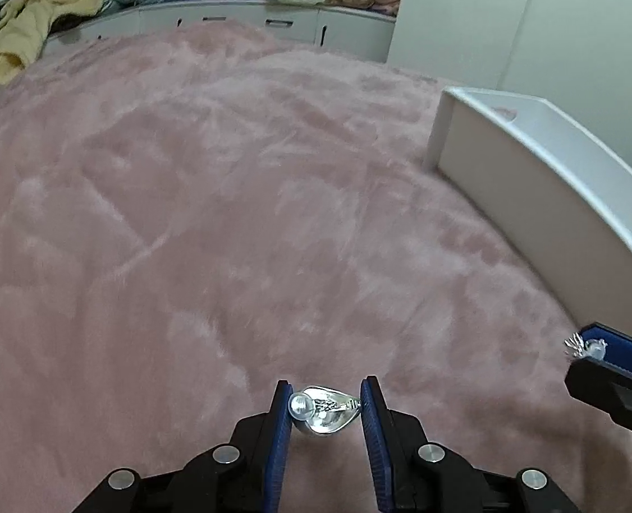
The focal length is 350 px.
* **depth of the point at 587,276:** 0.20 meters
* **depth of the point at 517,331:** 0.21 meters
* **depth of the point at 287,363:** 0.18 meters
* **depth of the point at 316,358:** 0.18 meters
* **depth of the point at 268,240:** 0.23 meters
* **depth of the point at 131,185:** 0.24 meters
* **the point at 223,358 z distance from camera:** 0.17 meters
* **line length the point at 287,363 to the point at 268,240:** 0.09 meters
